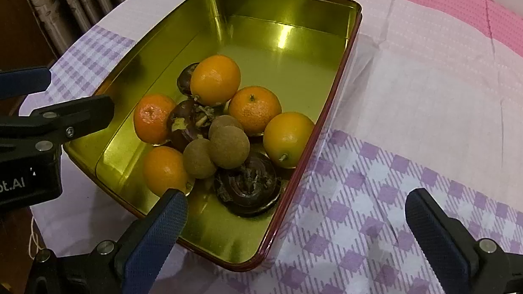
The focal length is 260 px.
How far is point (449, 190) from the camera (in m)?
0.167
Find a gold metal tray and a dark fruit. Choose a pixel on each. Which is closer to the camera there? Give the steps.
Gold metal tray: pixel (290, 40), depth ≈ 26.1 cm
Dark fruit: pixel (250, 188), depth ≈ 14.8 cm
Comparison: 14.8 < 26.1
Answer: dark fruit
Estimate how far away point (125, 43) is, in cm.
27.5
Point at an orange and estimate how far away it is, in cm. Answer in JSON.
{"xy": [214, 81], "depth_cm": 17.5}
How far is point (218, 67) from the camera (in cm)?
17.8
